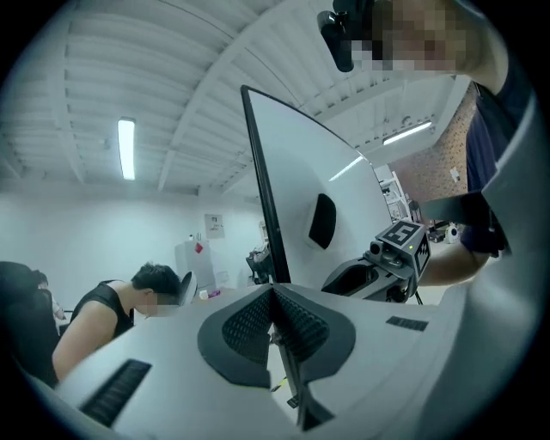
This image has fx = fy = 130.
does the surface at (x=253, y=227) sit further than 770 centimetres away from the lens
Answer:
No.
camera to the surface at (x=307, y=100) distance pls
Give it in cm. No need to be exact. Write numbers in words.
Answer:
One hundred forty-three centimetres.
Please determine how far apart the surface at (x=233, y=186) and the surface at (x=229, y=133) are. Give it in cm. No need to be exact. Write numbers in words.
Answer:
One hundred fifty-seven centimetres.
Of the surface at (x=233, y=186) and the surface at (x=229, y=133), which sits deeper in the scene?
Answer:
The surface at (x=233, y=186).
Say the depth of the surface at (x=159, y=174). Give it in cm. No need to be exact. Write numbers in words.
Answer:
Two hundred eleven centimetres.
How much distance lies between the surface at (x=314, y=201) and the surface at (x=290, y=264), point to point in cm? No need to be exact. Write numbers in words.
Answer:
Fourteen centimetres.
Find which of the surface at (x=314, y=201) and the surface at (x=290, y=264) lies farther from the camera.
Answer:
The surface at (x=314, y=201).
